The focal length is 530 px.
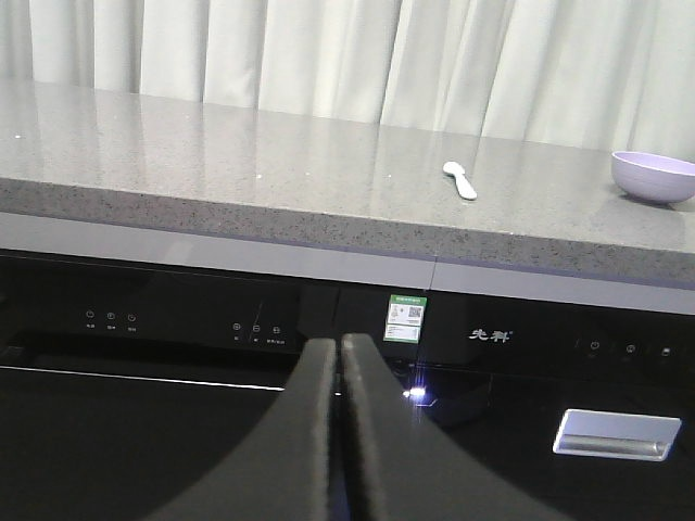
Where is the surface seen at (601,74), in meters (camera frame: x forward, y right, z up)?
(1.169, 0.566, 0.351)

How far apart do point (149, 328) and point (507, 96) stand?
0.88m

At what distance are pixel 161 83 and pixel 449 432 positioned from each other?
901 millimetres

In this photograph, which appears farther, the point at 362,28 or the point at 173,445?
the point at 362,28

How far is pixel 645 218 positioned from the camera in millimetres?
724

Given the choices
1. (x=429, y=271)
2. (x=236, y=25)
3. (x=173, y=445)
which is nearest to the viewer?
(x=429, y=271)

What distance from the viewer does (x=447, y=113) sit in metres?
1.19

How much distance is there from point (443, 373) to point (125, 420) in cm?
41.4

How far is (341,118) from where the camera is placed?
3.927ft

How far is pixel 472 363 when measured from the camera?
2.282ft

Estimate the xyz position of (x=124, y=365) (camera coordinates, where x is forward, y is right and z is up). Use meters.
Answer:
(0.677, -0.258, -0.155)

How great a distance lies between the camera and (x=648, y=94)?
47.09 inches

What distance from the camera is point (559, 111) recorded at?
1.20m

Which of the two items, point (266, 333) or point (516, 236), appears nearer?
point (516, 236)

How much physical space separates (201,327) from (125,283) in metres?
0.10

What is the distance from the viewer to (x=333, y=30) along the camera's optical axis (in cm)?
113.9

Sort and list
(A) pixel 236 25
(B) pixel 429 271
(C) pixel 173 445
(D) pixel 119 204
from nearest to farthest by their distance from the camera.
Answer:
1. (D) pixel 119 204
2. (B) pixel 429 271
3. (C) pixel 173 445
4. (A) pixel 236 25

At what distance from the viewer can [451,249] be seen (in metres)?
0.62

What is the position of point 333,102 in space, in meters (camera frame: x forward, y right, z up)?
(1.190, -0.001, 0.298)

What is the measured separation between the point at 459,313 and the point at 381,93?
658 millimetres

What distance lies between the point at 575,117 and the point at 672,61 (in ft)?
0.73

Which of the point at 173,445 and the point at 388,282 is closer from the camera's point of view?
the point at 388,282

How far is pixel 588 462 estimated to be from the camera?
0.76 metres
